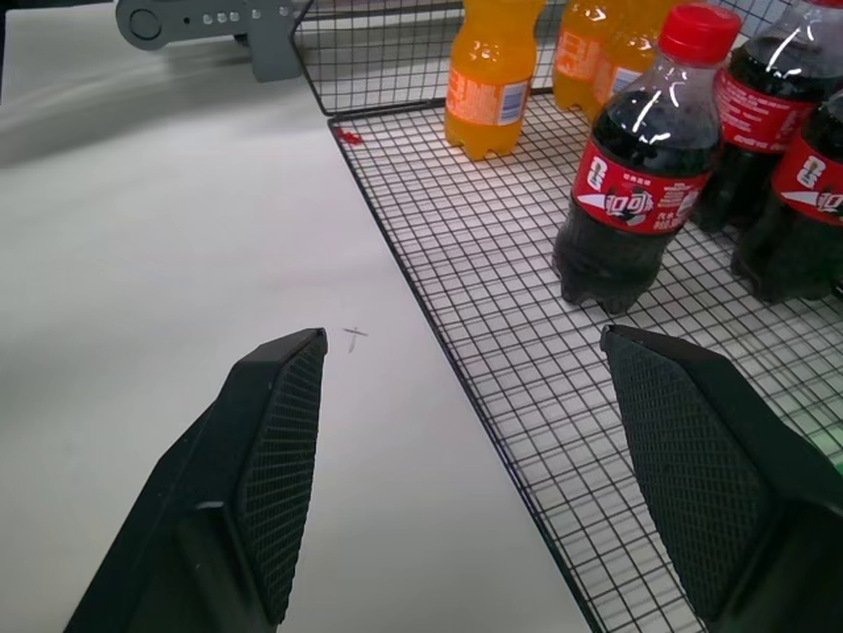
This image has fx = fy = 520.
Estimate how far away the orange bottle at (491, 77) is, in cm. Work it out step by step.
Physical size ~ 5.7 cm
Edge pixels: (450, 72), (530, 83)
Size in the image = sqrt((530 - 450)**2 + (83 - 72)**2) = 81 px
Distance = focal length * physical size / size in the image = 520 * 5.7 / 81 = 36.6 cm
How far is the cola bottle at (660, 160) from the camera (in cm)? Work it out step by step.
Physical size ~ 5.9 cm
Edge pixels: (592, 134), (706, 178)
Size in the image = sqrt((706 - 592)**2 + (178 - 134)**2) = 122 px
Distance = focal length * physical size / size in the image = 520 * 5.9 / 122 = 25.1 cm
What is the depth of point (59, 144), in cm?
38.4
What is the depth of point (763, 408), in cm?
6.7
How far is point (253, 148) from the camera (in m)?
0.397
